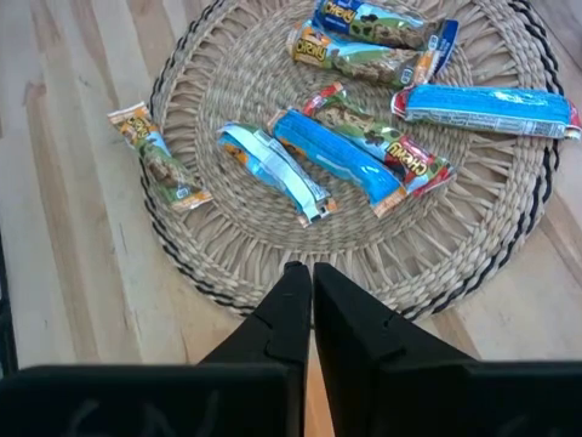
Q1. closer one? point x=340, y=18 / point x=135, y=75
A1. point x=340, y=18

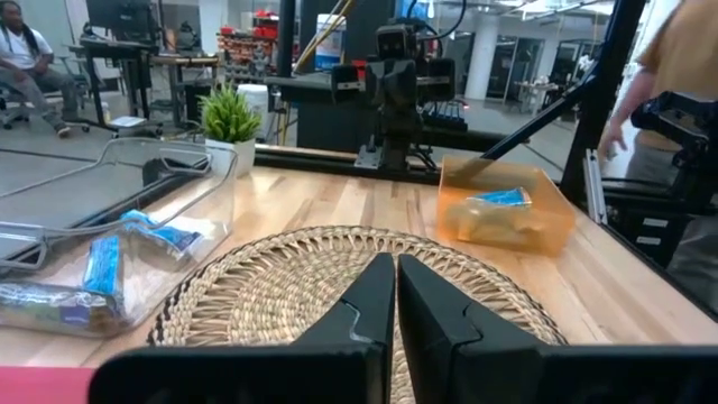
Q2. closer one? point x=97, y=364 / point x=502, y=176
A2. point x=97, y=364

